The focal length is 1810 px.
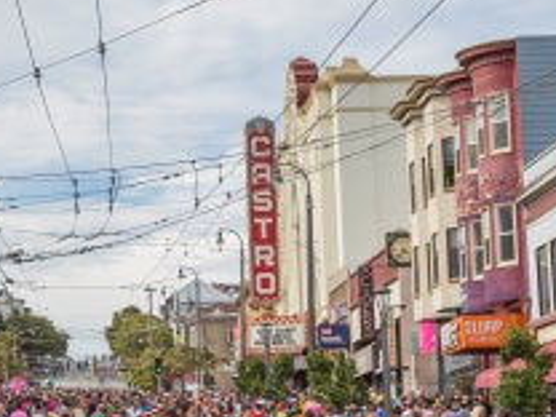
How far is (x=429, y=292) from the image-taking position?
60.3m

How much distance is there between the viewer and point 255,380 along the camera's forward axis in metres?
68.7

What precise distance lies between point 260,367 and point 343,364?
1960cm

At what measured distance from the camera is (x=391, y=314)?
69386 mm

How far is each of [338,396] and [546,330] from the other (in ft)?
20.6

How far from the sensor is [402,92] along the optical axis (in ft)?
255

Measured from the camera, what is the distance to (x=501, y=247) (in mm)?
53860

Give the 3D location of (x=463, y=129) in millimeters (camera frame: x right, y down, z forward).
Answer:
(5564, -2391, 55618)

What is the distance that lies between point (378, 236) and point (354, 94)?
6.45m

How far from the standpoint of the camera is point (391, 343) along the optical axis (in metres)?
70.4

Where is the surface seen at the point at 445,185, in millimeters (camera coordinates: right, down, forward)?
(5163, -720, 57428)

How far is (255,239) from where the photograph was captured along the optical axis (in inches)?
2864

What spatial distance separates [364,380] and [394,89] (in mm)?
12476

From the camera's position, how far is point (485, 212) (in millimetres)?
54537

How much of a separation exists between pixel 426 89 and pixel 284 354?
61.3ft

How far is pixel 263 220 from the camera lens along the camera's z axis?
7344 cm

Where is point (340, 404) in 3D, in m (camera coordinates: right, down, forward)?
(1.60, 5.10, 47.81)

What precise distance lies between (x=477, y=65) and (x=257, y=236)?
20777mm
